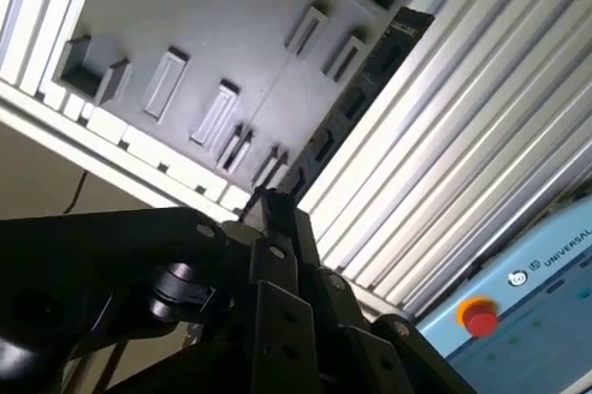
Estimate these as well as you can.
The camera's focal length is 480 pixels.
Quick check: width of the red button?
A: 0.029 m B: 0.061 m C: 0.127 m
A

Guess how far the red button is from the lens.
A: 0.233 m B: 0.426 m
B

